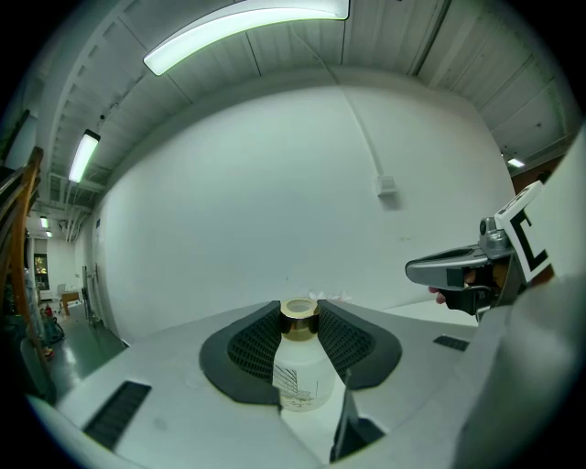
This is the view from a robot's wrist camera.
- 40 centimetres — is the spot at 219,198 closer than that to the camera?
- No.
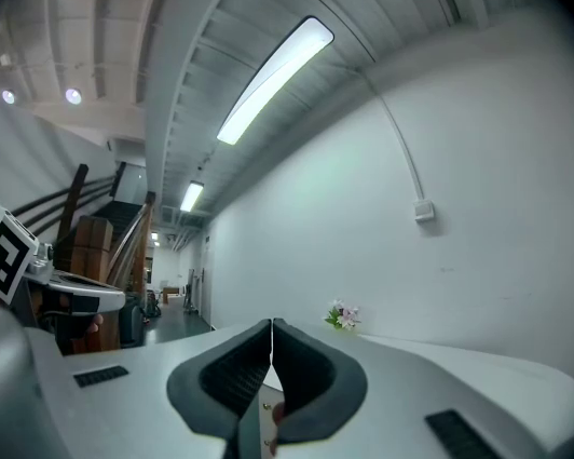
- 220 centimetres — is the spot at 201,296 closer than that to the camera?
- No.
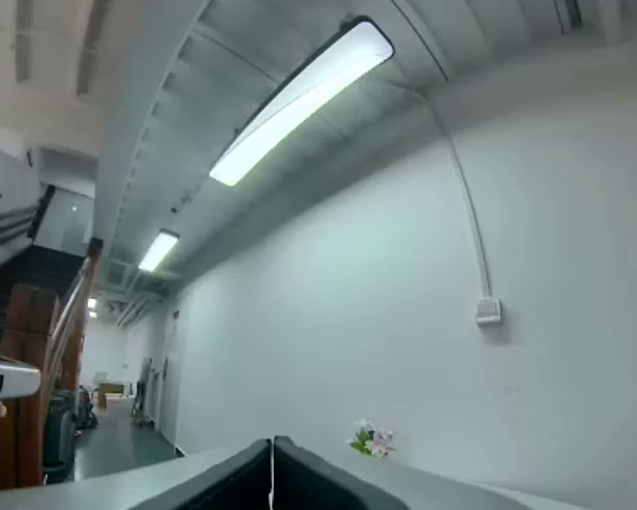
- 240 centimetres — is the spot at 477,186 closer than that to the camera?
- Yes.
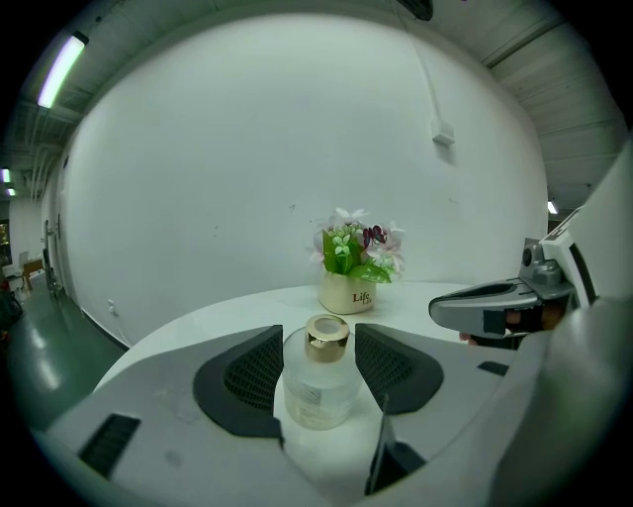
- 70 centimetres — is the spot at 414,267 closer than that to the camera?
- Yes.
